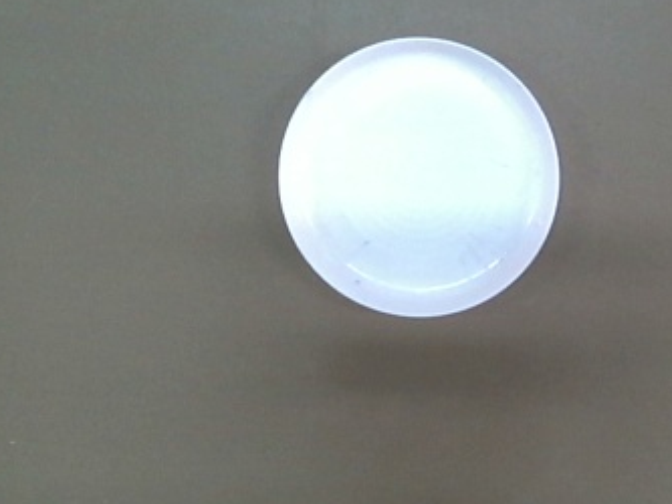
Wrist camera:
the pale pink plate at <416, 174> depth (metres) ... 0.516
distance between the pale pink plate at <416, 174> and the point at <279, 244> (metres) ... 0.106
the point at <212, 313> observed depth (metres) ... 0.561
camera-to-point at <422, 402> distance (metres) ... 0.555
